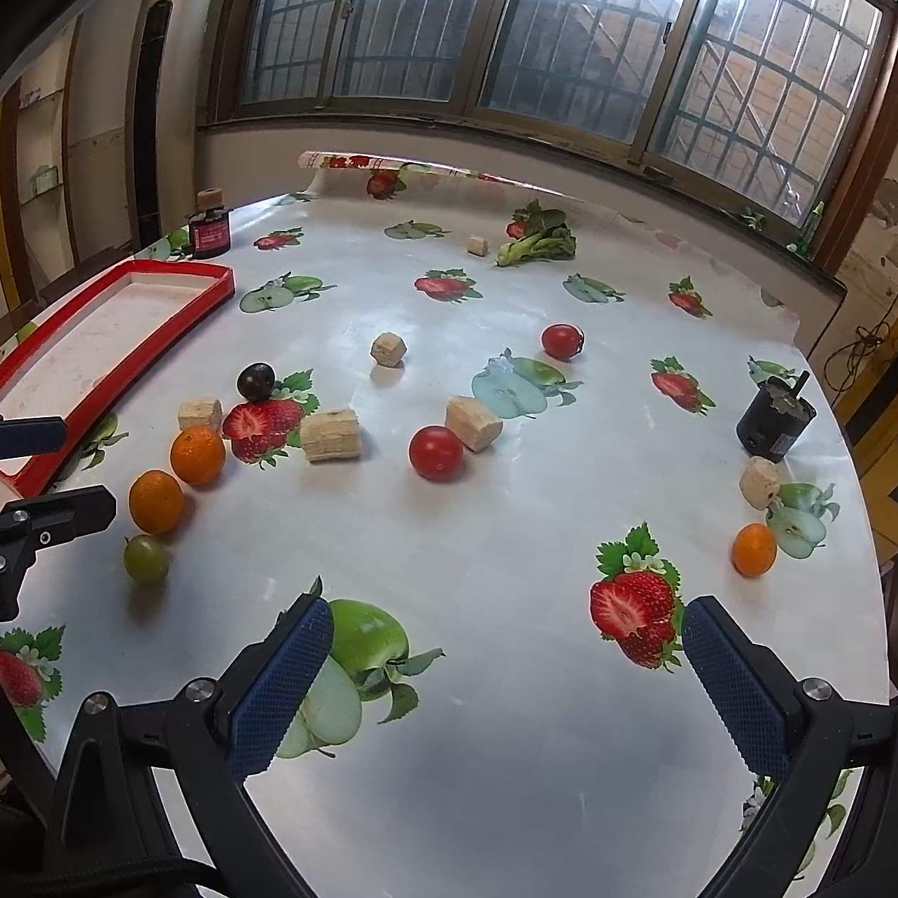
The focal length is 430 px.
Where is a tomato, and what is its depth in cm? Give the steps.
Location: (433, 450)
Opposite edges: (436, 425), (436, 480)
Span in the image = 480 − 425 = 55 px
Physical span ≈ 3.2 cm
Distance = focal length × physical span / span in the image = 430 × 3.2 / 55 = 25.0 cm
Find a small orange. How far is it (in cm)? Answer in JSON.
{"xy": [752, 548], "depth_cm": 25.0}
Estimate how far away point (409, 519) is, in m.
0.238
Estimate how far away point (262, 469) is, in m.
0.234
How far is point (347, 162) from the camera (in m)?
0.511
